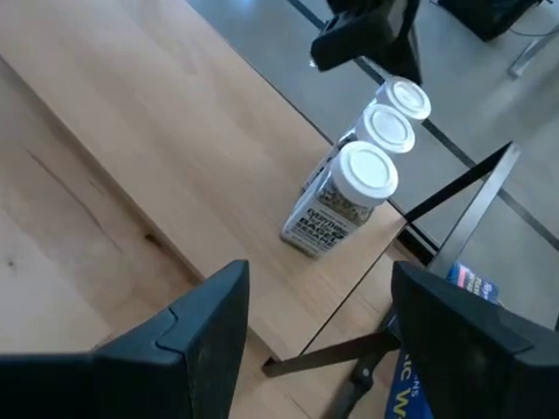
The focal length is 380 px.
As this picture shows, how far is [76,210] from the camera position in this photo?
322mm

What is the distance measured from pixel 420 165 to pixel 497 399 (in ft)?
5.967

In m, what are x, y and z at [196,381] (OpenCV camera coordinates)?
(-0.014, 0.029, 0.063)

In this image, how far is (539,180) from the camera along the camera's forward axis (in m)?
2.032

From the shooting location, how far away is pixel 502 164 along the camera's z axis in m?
0.266

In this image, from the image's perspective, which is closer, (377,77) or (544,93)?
(377,77)

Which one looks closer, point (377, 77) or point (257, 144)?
point (257, 144)

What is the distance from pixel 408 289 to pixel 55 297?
0.930ft

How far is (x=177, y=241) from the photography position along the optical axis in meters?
0.294

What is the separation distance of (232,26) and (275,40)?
0.703 feet

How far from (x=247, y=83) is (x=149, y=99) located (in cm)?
10.4

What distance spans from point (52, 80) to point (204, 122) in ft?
0.424

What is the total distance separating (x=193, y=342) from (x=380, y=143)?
0.231 metres

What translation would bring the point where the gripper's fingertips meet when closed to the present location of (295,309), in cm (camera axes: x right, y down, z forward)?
(0.0, 6.0, 19.1)

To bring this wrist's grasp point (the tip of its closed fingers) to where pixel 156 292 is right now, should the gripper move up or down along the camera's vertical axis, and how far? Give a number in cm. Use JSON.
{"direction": "down", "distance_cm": 5.0}

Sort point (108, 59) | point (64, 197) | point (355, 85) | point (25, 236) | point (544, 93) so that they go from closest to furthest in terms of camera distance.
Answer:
point (25, 236) < point (64, 197) < point (108, 59) < point (355, 85) < point (544, 93)

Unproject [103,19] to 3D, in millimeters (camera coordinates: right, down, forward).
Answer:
(-173, -187, 371)

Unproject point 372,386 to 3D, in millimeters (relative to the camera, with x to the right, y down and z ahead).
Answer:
(83, 160, 335)

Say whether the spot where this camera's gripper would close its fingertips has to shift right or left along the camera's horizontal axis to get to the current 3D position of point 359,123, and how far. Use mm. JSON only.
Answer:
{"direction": "right", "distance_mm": 46}

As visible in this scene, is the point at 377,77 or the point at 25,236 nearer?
the point at 25,236

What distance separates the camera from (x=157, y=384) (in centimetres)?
4.9

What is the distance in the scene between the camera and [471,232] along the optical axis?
0.720ft

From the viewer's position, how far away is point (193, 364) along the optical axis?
0.202ft

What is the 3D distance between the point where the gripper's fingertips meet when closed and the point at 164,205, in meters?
0.222

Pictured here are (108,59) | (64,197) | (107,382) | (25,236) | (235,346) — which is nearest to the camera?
(107,382)

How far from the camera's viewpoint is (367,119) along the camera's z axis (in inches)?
10.75

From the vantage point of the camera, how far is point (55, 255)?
300mm
